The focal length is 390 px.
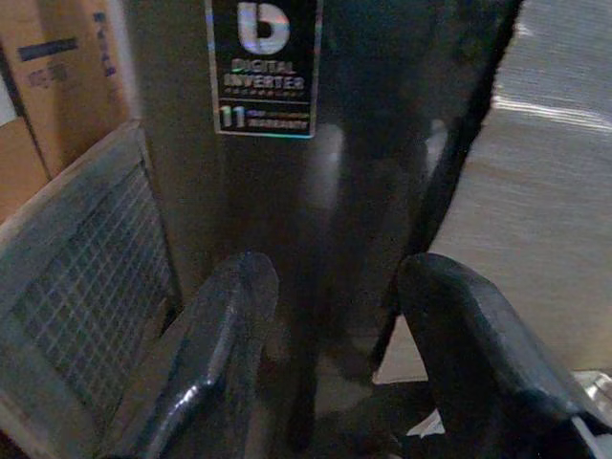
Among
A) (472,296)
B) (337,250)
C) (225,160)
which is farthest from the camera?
(337,250)

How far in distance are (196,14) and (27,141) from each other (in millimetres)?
552

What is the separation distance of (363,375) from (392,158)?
0.640ft

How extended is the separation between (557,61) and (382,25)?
89 millimetres

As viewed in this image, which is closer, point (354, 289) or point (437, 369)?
point (437, 369)

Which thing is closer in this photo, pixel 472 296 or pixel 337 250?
pixel 472 296

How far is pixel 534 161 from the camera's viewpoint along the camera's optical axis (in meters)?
0.21

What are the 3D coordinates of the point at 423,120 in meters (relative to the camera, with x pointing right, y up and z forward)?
(0.057, 0.057, 0.202)

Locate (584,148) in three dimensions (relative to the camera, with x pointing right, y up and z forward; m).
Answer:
(0.150, 0.046, 0.214)

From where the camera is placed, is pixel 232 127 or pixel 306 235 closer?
pixel 232 127

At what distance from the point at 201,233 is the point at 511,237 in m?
0.20

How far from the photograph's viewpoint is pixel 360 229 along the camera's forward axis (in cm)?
24.1

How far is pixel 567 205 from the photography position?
9.17 inches

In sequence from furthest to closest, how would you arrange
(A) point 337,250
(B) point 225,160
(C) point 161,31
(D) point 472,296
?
1. (A) point 337,250
2. (B) point 225,160
3. (C) point 161,31
4. (D) point 472,296

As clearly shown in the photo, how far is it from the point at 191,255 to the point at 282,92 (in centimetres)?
12.6

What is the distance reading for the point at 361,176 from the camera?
22.0 cm

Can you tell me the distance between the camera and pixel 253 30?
0.17m

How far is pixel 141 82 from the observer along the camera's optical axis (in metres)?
0.20

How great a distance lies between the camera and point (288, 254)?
0.25 metres

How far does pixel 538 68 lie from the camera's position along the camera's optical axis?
0.618ft

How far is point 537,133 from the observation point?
206mm

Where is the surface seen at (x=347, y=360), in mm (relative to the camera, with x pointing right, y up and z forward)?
(27, -106, 314)

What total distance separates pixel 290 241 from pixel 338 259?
0.04 metres
